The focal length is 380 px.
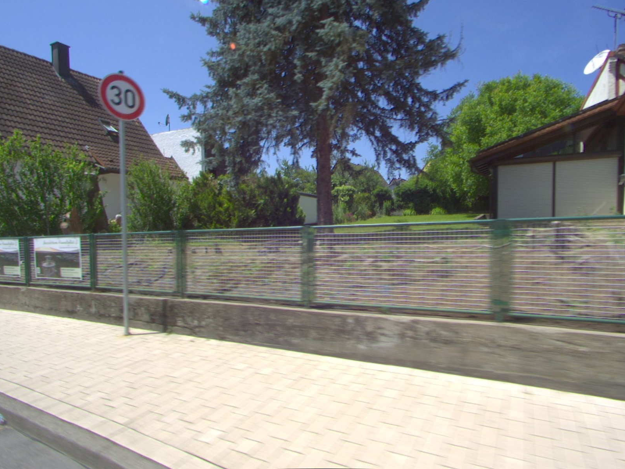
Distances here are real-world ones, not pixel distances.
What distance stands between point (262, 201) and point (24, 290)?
8.80m

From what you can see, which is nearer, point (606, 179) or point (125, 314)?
point (125, 314)

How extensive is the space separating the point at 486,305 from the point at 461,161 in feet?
77.4

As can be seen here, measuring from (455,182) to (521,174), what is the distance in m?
12.0

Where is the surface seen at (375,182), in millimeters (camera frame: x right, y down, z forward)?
(6512, -5086, 39162)

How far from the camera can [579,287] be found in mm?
3371

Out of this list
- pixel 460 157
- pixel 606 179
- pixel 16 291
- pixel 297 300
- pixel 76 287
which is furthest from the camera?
pixel 460 157

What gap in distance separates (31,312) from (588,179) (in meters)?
16.3

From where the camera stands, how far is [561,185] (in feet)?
44.6

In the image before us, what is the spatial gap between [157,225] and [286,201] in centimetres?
498

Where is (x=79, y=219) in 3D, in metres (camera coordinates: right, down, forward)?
(-5.82, -0.35, 9.77)

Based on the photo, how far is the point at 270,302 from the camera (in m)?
4.80

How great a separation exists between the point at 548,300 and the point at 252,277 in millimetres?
3920

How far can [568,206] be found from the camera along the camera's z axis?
13.5 m

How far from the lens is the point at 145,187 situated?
515 inches

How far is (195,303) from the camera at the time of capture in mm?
5122

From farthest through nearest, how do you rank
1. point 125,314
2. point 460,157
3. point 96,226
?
point 460,157
point 96,226
point 125,314

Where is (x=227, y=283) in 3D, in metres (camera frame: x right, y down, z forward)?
(-1.28, 0.71, 5.80)

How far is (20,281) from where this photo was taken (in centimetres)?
767

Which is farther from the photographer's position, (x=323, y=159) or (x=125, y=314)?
(x=323, y=159)

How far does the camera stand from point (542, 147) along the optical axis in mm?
14479

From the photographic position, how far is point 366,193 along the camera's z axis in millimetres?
36545

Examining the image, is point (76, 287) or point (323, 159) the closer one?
point (76, 287)
